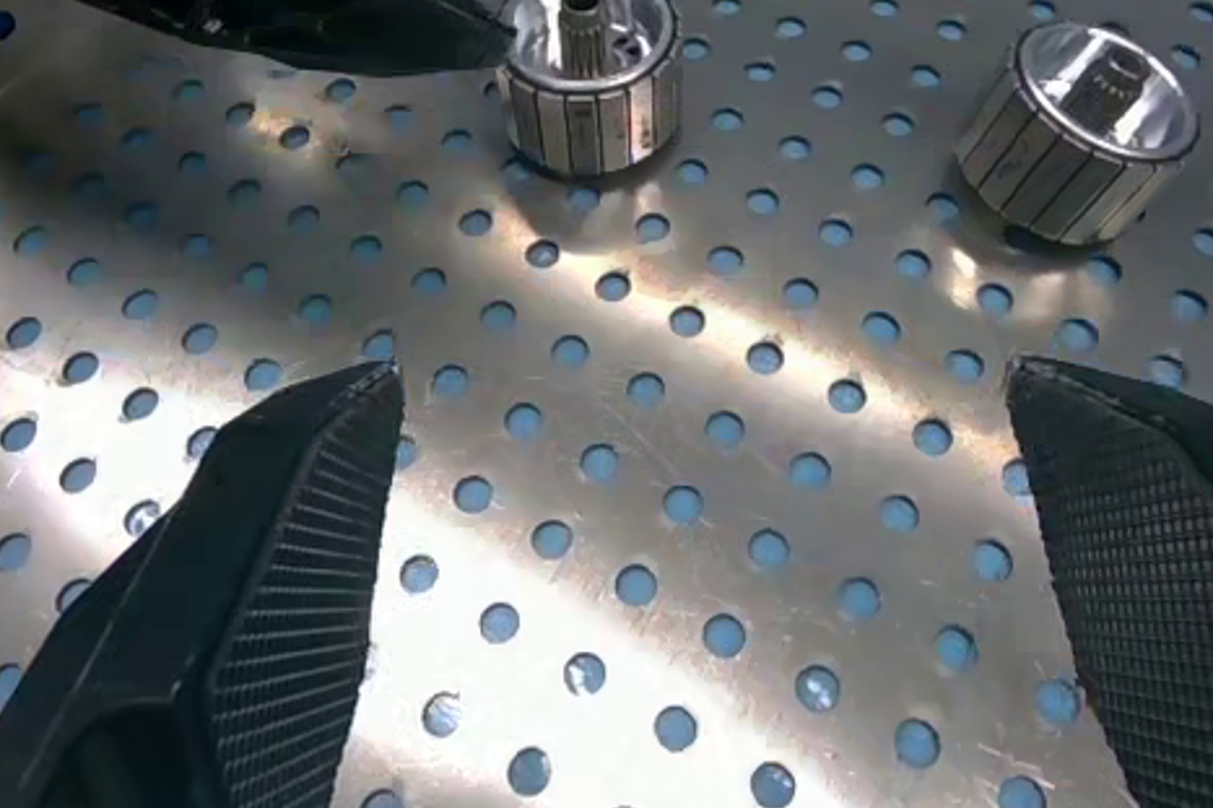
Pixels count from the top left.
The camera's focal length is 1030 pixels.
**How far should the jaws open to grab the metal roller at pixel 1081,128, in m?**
~0.032 m

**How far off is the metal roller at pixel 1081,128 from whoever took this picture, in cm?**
~17.3 cm

